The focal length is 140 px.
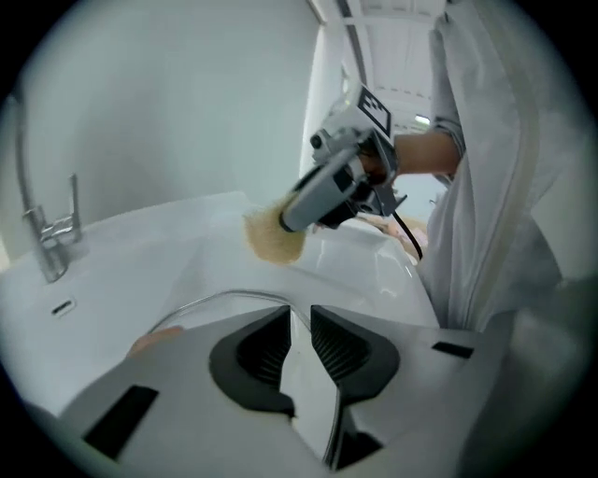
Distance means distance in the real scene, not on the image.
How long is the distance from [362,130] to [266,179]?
0.712 meters

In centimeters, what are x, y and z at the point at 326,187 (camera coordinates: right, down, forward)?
(2.4, -4.6, 12.0)

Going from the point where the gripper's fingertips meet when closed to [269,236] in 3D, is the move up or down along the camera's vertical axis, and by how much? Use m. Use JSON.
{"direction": "up", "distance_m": 0.055}

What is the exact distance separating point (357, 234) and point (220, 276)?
31.0 centimetres

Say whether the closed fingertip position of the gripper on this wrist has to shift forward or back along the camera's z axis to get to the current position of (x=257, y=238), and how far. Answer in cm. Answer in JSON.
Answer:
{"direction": "forward", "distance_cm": 2.9}

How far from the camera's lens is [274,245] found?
0.472ft

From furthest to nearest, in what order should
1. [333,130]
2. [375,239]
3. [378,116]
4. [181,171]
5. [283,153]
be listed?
[283,153] → [181,171] → [375,239] → [333,130] → [378,116]

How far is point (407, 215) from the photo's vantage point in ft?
5.595

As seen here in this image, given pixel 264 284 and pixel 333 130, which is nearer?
pixel 333 130

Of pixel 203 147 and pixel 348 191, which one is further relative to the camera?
pixel 203 147

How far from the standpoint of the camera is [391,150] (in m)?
0.120

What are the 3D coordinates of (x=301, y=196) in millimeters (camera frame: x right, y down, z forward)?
(1, -37, 122)

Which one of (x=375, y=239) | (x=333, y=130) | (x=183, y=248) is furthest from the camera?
(x=375, y=239)

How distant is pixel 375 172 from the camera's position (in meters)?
0.141

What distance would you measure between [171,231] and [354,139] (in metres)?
0.337

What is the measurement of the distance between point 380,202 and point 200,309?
0.349 metres

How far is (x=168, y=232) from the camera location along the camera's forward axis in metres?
0.212

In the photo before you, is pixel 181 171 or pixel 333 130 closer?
pixel 333 130

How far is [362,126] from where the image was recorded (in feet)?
0.372

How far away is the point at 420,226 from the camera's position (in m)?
1.621

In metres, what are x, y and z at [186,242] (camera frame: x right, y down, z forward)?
(-0.212, 0.007, 0.222)

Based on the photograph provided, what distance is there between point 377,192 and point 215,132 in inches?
22.68

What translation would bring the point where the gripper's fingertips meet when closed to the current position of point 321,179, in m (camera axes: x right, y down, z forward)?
(0.012, -0.105, 0.008)

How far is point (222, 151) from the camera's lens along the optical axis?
0.456 meters

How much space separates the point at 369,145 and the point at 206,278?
1.135 ft

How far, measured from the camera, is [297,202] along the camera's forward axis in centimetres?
12.1

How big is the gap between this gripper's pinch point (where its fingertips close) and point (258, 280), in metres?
0.161
